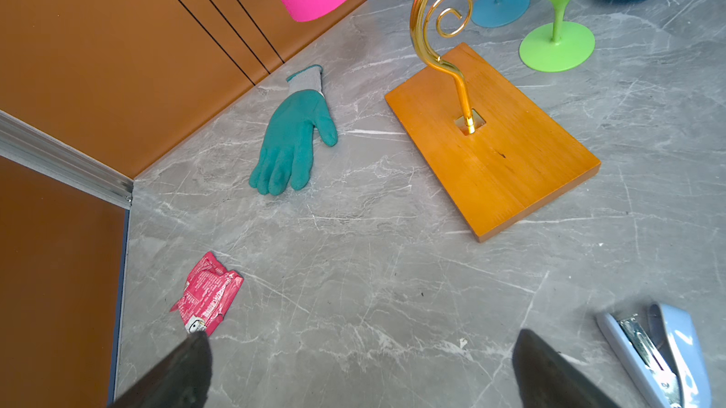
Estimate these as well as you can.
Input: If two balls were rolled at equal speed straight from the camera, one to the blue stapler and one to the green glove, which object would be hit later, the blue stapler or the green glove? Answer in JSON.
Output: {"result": "the green glove"}
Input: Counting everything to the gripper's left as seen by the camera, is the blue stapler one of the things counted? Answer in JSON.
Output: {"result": "no"}
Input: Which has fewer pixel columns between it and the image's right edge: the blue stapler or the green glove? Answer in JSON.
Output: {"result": "the blue stapler"}
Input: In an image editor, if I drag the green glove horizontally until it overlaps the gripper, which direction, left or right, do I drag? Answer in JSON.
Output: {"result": "right"}
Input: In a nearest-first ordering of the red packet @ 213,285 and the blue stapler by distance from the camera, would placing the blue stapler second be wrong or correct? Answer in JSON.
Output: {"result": "wrong"}
